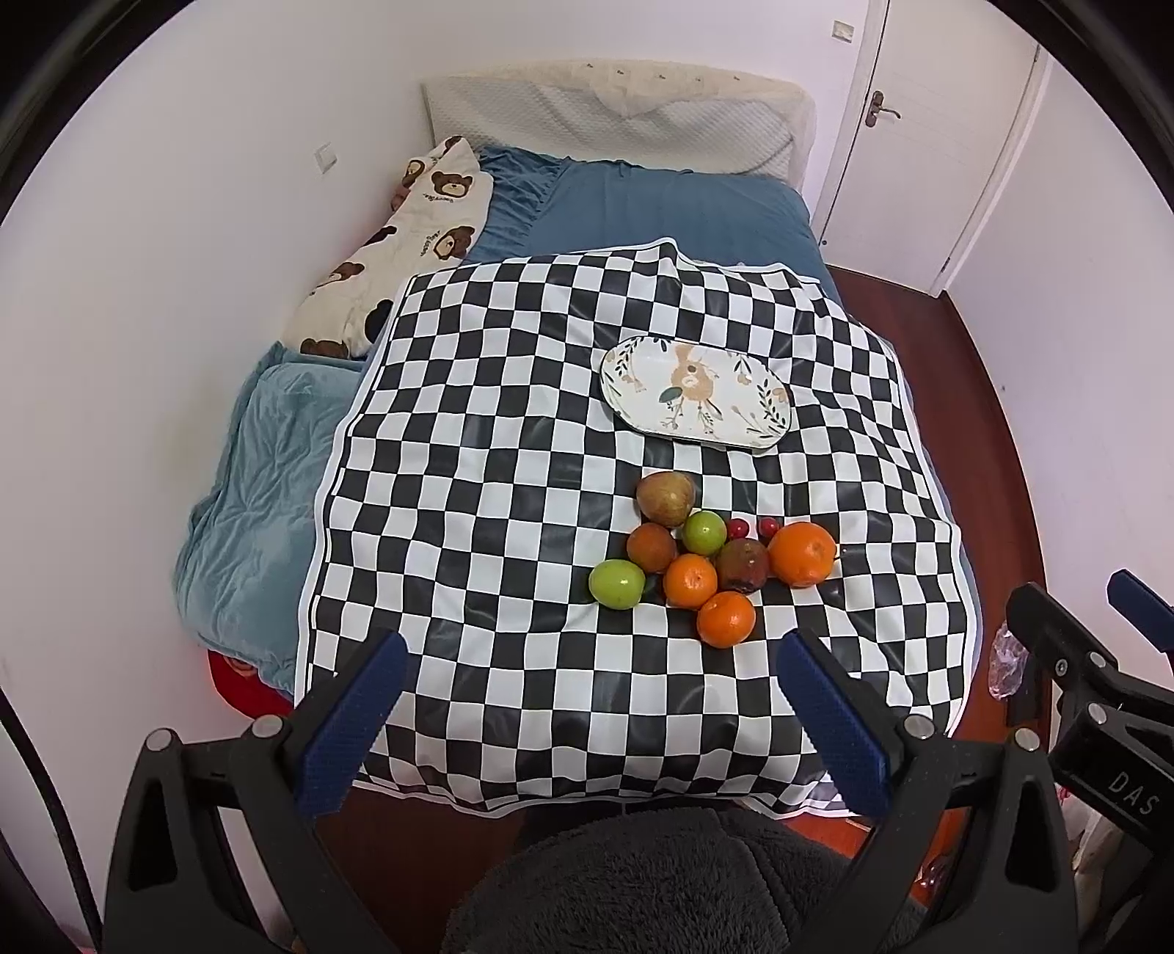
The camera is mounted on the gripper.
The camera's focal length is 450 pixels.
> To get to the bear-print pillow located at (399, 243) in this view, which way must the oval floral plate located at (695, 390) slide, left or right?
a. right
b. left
b. left
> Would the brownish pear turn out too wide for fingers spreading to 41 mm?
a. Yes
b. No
a. Yes
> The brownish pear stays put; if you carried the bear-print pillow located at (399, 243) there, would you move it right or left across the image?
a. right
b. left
a. right
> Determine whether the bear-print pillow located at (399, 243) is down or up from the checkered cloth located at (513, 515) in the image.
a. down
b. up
b. up
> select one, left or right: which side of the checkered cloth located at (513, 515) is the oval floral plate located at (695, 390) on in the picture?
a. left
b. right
b. right
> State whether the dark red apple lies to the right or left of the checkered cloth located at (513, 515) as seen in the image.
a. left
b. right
b. right
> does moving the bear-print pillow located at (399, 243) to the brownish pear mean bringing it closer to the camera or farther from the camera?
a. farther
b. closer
b. closer
